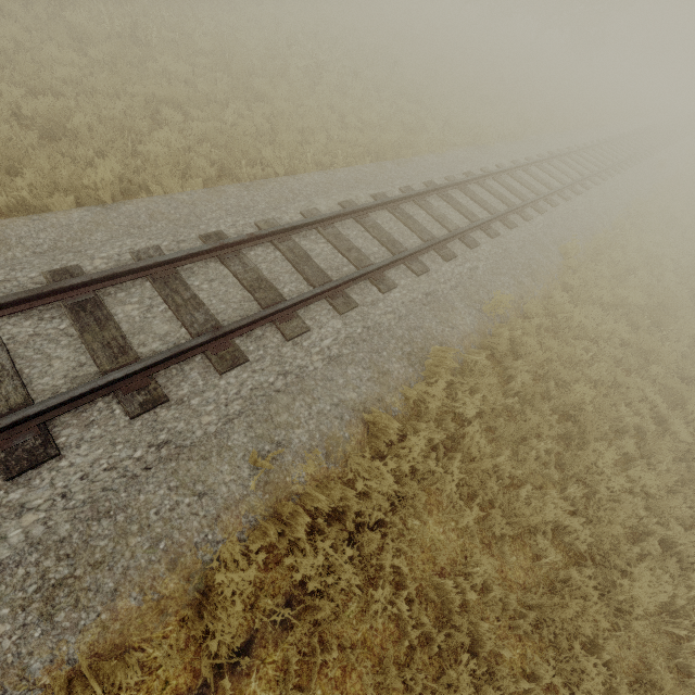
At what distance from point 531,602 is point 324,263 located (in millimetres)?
5911

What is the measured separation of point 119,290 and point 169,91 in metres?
6.87

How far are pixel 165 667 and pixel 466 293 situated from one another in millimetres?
7214

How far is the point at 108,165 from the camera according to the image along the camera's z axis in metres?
6.30

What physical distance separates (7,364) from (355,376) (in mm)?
4125

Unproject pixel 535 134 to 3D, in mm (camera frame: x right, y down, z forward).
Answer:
(9395, -10641, 17328)

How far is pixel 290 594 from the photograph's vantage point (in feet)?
13.0

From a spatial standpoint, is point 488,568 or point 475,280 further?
point 475,280

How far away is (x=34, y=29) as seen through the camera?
9.16 metres

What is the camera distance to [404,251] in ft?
22.9

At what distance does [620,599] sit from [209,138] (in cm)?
1145

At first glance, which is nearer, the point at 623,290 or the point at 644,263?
the point at 623,290

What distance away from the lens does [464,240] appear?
27.2 feet

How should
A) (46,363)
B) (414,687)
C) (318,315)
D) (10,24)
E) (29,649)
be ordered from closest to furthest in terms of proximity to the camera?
(29,649) → (414,687) → (46,363) → (318,315) → (10,24)

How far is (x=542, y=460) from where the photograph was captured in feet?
19.0

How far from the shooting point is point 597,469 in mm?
6254

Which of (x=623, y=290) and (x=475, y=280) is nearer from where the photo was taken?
(x=475, y=280)

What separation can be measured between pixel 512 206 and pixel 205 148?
8136 mm

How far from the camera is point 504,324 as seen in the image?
7.25 metres

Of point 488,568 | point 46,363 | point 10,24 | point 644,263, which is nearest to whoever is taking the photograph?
point 46,363
